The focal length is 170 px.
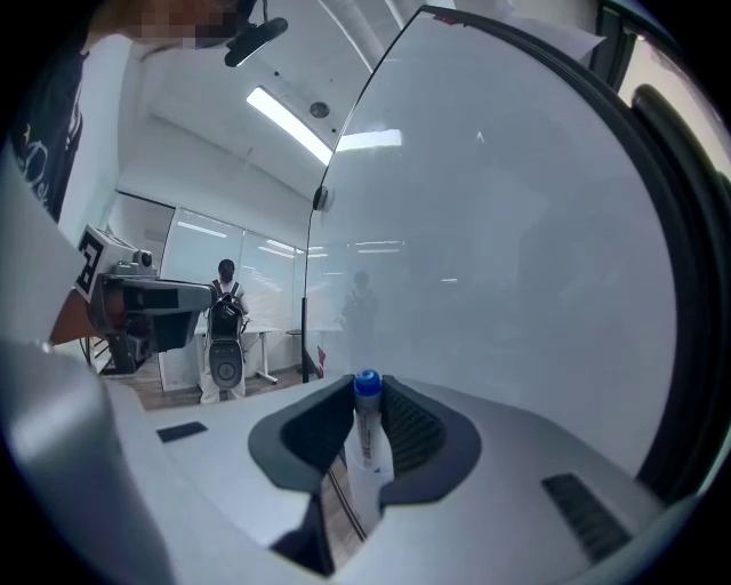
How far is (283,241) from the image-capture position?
9.684 ft

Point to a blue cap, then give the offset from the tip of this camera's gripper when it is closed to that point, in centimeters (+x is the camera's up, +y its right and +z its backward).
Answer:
[367,384], offset (-0.2, 0.7, 1.1)

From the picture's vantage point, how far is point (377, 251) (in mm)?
247

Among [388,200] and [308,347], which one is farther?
[308,347]

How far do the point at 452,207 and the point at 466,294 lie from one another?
0.073 metres

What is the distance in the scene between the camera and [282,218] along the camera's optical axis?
2890 mm

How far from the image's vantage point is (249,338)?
225.2 centimetres

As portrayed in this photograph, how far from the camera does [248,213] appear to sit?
2.369 metres

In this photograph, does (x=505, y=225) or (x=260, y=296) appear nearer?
(x=505, y=225)

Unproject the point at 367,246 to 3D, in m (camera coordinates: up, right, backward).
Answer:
(0.075, -0.001, -0.279)

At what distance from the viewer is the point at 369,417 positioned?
0.097m

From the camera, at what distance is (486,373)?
3.79 inches

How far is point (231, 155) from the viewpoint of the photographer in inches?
76.38

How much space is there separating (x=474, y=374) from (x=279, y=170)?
11.629ft

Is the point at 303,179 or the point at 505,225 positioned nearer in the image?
the point at 505,225

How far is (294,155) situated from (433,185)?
310.7 centimetres

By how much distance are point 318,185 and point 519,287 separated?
3598 mm

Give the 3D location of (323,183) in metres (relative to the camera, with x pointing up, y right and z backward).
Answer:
(0.522, -0.211, -0.738)
